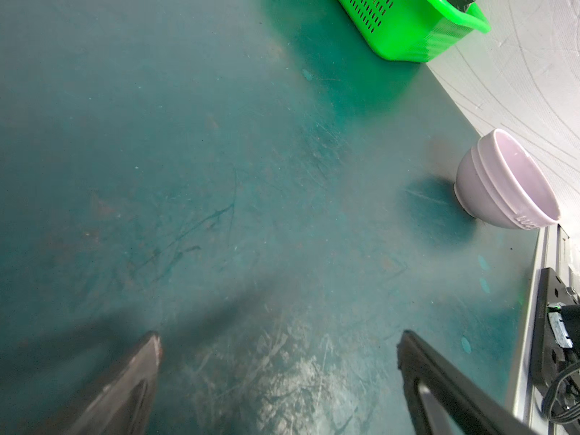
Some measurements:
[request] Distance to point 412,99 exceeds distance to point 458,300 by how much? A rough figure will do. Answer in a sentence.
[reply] That's about 148 millimeters.
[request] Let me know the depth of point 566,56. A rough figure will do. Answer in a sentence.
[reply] The camera is 427 millimeters from point 566,56.
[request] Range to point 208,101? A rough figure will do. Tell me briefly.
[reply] 176 millimeters or so.
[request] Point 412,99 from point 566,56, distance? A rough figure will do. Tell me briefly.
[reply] Roughly 294 millimeters in a straight line.
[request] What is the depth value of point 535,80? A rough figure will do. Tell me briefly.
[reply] Depth: 458 millimeters.
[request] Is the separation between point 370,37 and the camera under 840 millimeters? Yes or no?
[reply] yes
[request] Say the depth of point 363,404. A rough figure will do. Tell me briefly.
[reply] 148 millimeters or so.
